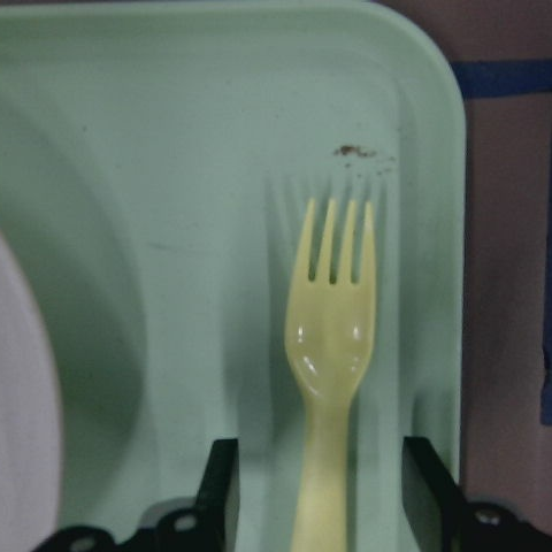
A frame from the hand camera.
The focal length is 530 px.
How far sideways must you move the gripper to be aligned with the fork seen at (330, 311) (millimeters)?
2 mm to the right.

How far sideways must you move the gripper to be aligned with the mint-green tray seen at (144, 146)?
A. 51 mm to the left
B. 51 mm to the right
A.

